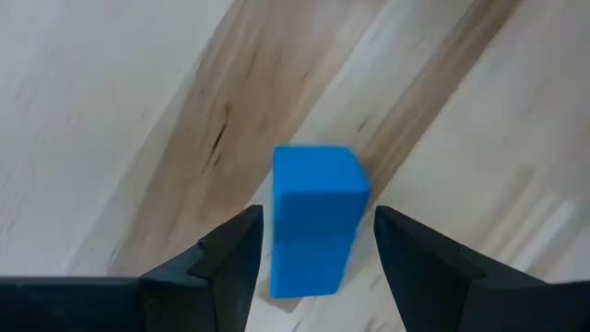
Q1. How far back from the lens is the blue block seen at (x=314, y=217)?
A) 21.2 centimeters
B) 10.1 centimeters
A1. B

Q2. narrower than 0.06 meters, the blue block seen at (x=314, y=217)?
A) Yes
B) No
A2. A

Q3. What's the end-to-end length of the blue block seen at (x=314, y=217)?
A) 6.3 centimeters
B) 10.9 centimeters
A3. A

